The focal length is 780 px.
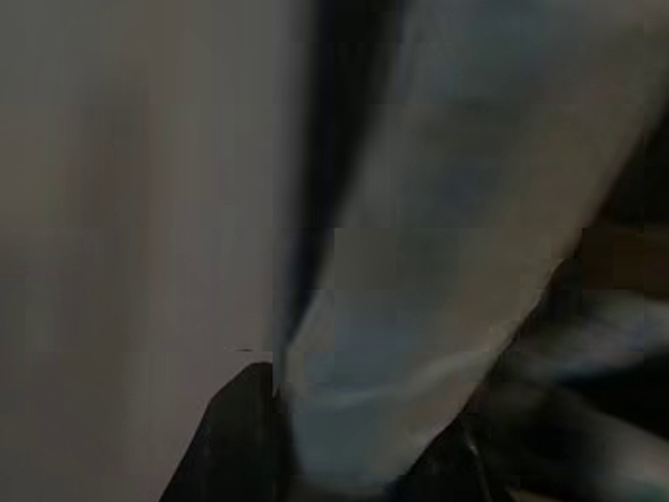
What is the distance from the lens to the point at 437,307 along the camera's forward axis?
2.78 inches

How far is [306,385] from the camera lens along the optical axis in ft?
0.240

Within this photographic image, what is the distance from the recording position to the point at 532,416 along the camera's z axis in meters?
0.747

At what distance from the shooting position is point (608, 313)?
0.805 meters

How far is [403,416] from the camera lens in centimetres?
7.3

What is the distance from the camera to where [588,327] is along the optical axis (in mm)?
798

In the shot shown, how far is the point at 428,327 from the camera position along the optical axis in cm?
7.1

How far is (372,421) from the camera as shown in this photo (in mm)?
72
